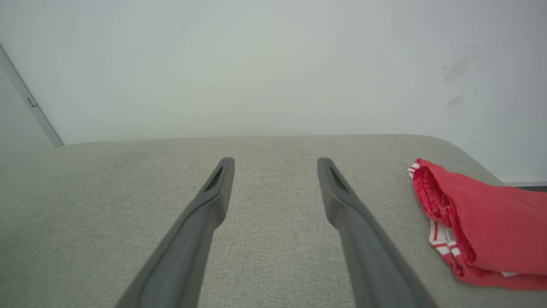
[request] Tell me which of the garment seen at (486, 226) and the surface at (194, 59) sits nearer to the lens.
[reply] garment seen at (486, 226)
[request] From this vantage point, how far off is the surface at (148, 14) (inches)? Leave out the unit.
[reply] 21.5
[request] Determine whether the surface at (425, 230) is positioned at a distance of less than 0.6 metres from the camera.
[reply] Yep
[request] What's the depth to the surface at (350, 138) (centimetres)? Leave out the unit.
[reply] 47.3
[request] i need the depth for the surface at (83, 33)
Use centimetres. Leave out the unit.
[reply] 58.8
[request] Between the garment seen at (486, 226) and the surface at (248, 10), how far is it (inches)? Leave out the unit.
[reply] 23.9
